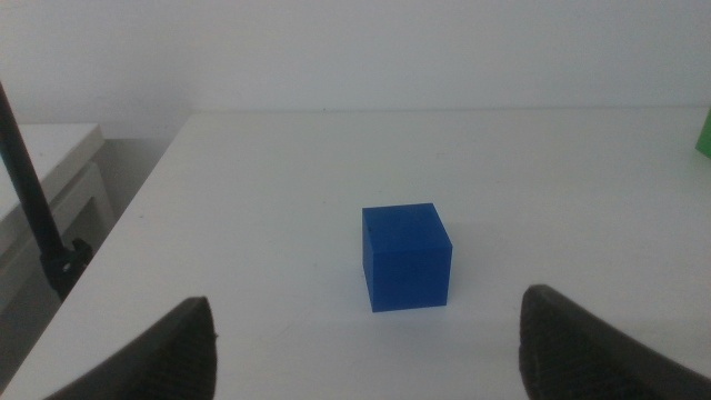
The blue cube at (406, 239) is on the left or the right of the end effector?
Right.
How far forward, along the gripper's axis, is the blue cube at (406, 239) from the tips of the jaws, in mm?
186 mm.
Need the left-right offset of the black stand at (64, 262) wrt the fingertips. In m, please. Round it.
0.27 m left.
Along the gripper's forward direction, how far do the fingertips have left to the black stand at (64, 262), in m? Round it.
0.31 m.
